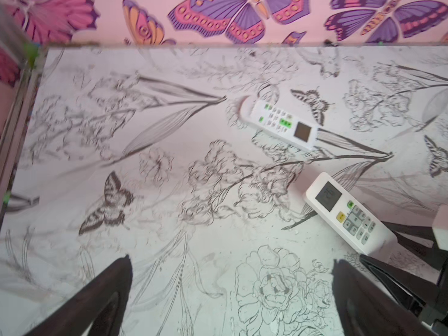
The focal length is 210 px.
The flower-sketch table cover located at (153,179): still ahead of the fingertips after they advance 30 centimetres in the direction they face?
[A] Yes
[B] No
B
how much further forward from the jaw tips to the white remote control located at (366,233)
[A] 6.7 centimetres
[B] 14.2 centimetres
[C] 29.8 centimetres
B
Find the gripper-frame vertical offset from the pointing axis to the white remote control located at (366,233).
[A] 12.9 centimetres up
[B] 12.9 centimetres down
B
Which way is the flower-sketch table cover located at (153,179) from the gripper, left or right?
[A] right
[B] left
B
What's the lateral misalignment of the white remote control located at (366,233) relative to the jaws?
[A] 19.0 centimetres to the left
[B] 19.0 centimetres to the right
B
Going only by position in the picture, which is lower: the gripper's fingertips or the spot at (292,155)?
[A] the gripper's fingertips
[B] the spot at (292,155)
A
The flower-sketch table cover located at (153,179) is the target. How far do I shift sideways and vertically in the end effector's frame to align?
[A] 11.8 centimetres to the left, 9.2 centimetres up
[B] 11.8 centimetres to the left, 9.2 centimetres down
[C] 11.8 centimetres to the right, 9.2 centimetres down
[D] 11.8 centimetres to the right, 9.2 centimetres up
B
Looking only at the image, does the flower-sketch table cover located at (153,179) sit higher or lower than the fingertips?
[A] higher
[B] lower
A
